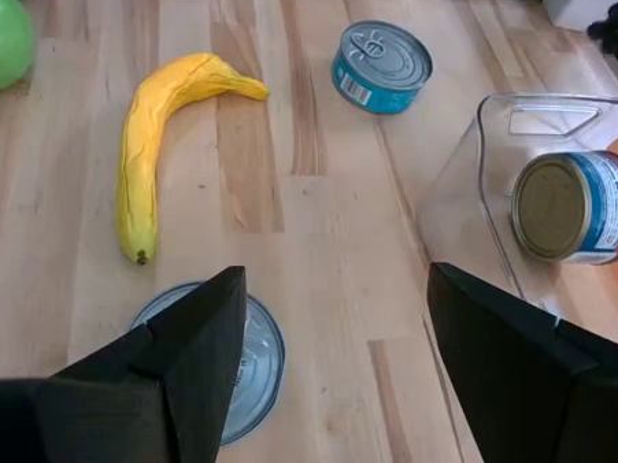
Operator: If the end effector wanted to touch the tin can located at (258, 369), how should it shift along each of its own axes, in inches? Spell it out.
Robot: left one inch, down four inches, forward four inches
